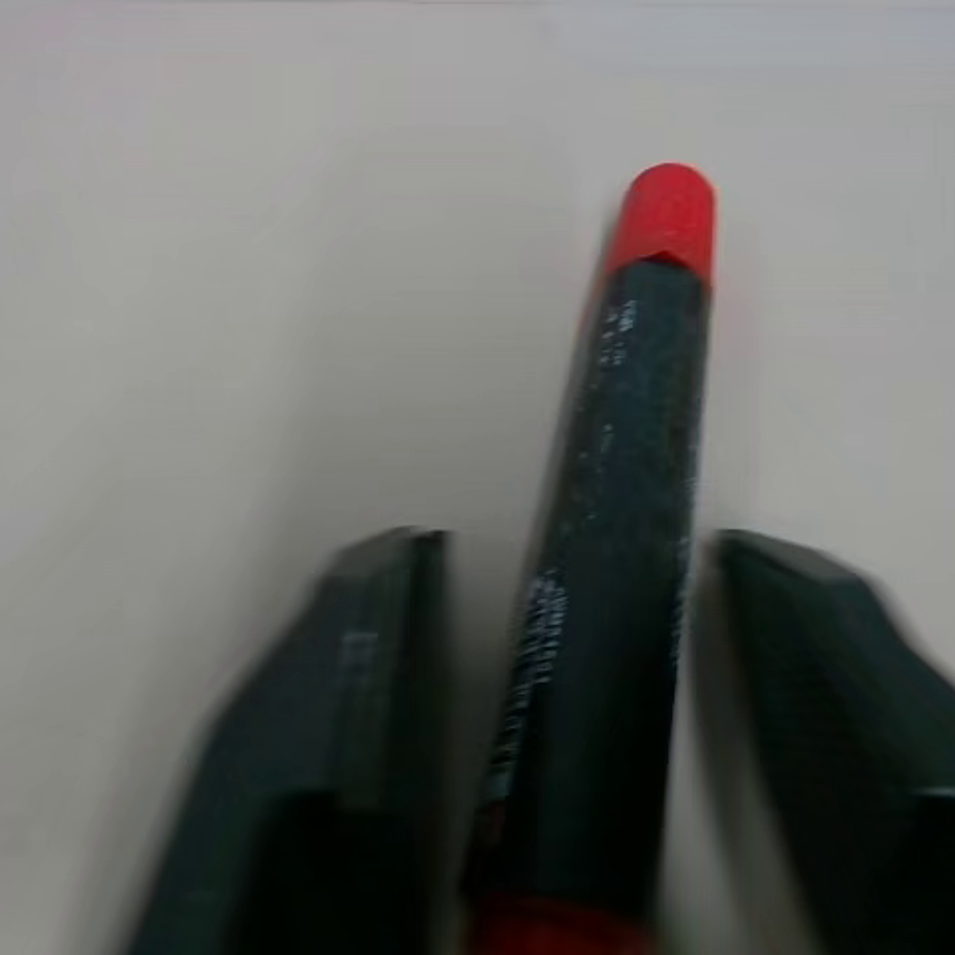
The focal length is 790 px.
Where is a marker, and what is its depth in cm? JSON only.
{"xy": [609, 575], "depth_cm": 8.4}
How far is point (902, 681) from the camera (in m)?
0.066
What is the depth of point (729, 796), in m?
0.087
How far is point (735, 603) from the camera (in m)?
0.084
